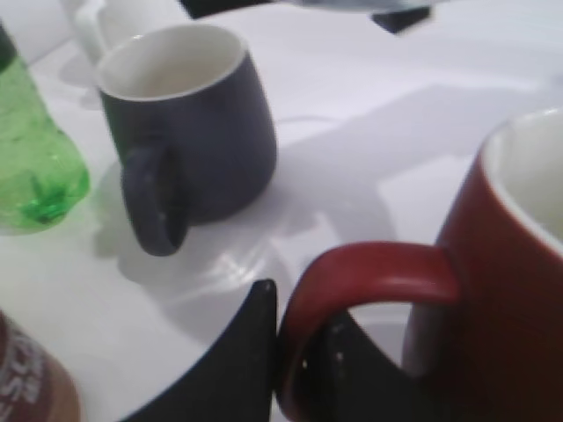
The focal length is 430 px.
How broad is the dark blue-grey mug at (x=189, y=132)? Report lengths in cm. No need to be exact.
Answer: about 8 cm
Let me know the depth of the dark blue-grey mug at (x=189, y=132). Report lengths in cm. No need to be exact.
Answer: about 20 cm
